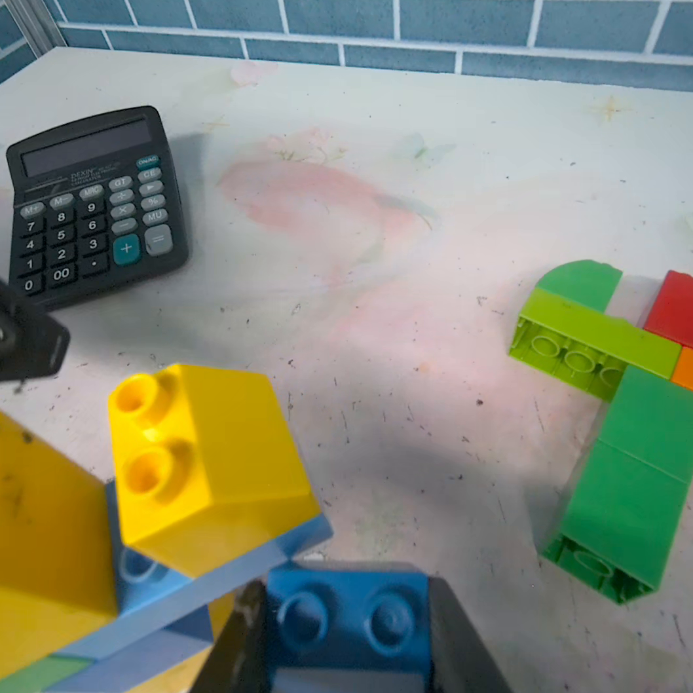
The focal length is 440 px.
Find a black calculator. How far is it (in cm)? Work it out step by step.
Pixel: (100, 235)
Edges: (12, 227), (177, 186)
Apparent size = sqrt((177 - 12)^2 + (227 - 186)^2) = 170 px
Physical size: about 12.1 cm
Distance = focal length * physical size / apparent size = 440 * 12.1 / 170 = 31.3 cm
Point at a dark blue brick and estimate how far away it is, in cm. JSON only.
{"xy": [357, 16], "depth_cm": 44.3}
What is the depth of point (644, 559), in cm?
14.7
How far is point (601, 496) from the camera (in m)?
0.160
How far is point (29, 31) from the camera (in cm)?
58.6
